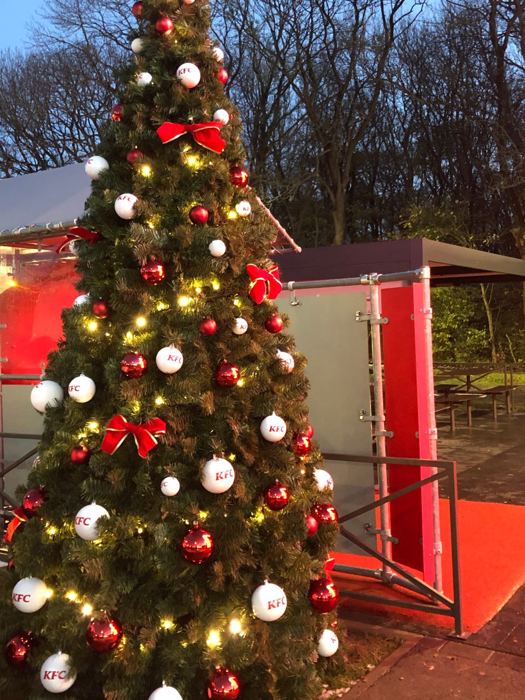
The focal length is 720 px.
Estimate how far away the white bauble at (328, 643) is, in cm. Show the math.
Edge pixels: (328, 628), (328, 657)
Real size ≈ 14.3 cm
Size in the image = 657 − 628 = 29 px
Distance from the camera = focal length × real size / size in the image = 720 × 14.3 / 29 = 355.0 cm
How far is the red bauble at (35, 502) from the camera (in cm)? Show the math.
Edge pixels: (42, 487), (25, 515)
Real size ≈ 16.2 cm
Size in the image = √((42 − 25)² + (515 − 487)²) = 33 px
Distance from the camera = focal length × real size / size in the image = 720 × 16.2 / 33 = 353.5 cm
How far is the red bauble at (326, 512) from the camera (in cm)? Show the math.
Edge pixels: (310, 513), (337, 513)
Real size ≈ 13.8 cm
Size in the image = 337 − 310 = 27 px
Distance from the camera = focal length × real size / size in the image = 720 × 13.8 / 27 = 368.0 cm
